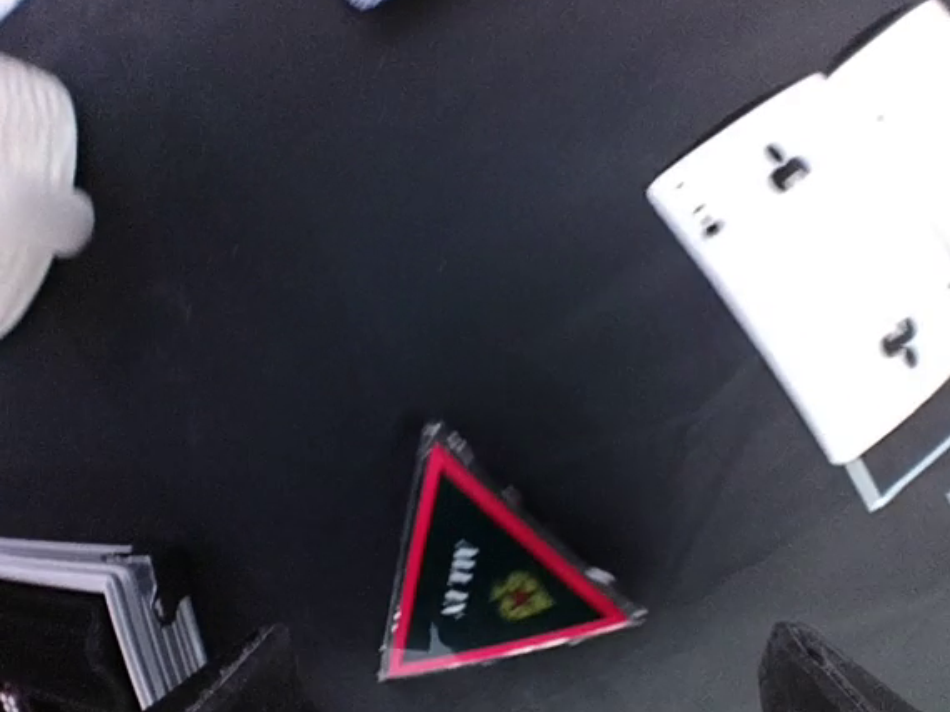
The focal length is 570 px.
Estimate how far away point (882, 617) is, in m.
0.126
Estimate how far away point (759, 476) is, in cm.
12.8
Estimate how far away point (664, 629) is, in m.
0.130
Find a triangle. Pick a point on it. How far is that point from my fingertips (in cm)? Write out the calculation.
Where the fingertips would meet: at (530, 662), depth ≈ 9.4 cm
Triangle: at (487, 591), depth ≈ 12.3 cm
Forward = object depth − fingertip depth = 12.3 − 9.4 = 2.9 cm
Right of the fingertips ≈ -1.0 cm
Down from the fingertips ≈ -0.3 cm
Distance = √(forward² + right² + down²) = √(2.9² + (-1.0)² + (-0.3)²) = 3.1 cm
